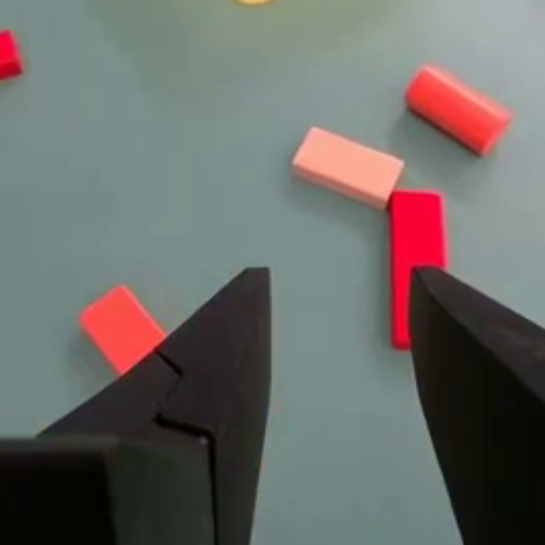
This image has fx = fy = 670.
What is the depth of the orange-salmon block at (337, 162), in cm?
39.5
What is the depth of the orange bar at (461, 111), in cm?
41.4
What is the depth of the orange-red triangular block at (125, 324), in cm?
32.9
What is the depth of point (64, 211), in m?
0.396
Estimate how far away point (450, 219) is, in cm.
39.3
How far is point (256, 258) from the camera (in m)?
0.380
